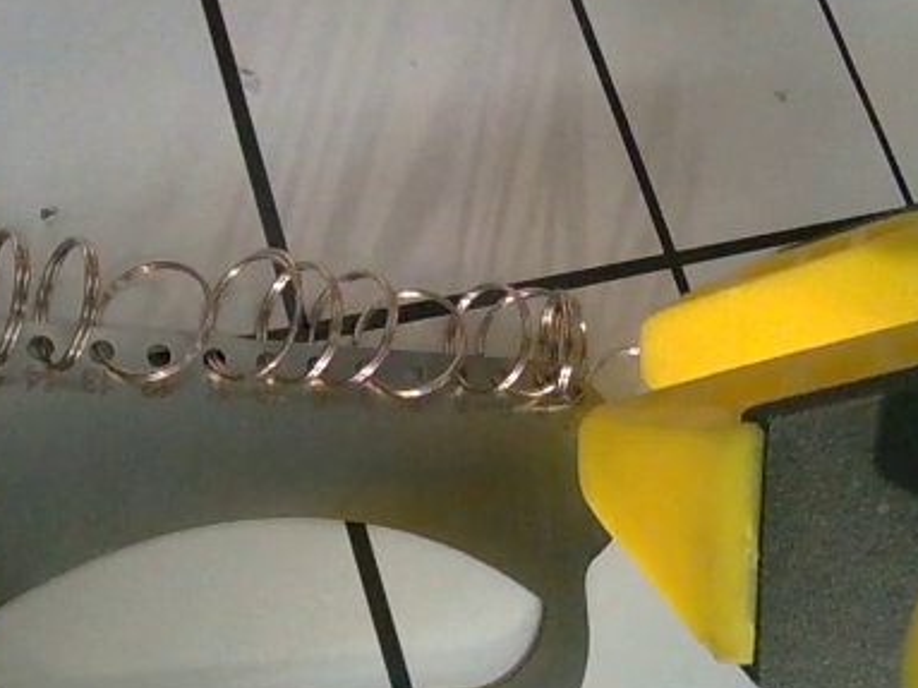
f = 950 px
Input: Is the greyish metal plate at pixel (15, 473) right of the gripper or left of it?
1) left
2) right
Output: 1)
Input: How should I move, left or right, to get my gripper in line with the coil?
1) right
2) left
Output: 1)
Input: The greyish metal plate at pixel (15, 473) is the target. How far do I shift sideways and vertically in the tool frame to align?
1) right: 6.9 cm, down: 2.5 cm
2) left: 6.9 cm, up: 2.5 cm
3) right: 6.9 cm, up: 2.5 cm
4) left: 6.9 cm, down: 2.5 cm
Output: 4)
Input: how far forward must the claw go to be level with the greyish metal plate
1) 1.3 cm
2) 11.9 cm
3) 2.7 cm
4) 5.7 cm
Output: 4)
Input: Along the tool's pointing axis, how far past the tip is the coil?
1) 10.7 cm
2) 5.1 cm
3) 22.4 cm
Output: 1)
